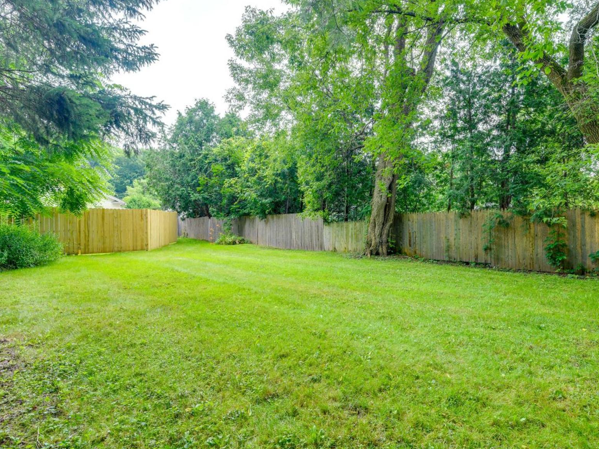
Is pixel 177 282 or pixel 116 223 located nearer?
pixel 177 282

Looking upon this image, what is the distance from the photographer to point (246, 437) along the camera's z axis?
1.80 m

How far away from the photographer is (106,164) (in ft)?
32.1

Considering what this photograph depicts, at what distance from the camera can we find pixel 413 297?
4.59m

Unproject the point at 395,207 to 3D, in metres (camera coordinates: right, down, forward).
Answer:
(3.33, -0.60, 10.77)

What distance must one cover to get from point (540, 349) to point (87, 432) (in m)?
3.36

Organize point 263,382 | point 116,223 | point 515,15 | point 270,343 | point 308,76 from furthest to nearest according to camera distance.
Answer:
point 116,223, point 308,76, point 515,15, point 270,343, point 263,382

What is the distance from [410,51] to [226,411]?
28.5ft

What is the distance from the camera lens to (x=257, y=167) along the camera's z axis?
48.1 ft

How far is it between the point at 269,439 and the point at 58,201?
9.20 meters

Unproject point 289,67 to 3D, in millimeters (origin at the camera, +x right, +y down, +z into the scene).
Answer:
(-289, -5293, 10766)

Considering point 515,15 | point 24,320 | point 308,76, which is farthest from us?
point 308,76

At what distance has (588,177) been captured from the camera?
5.70 meters

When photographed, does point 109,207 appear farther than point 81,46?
Yes

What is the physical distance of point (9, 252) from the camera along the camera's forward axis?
726 centimetres

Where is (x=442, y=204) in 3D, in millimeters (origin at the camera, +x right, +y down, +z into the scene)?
(4986, -711, 10744)

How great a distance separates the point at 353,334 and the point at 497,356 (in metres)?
1.26

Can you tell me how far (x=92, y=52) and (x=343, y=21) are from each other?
306cm

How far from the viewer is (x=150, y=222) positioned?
1370 centimetres

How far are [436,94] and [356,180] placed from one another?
4.35 metres

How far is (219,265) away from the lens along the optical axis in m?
8.13

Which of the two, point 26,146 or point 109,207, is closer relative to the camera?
point 26,146

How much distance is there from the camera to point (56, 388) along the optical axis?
92.5 inches
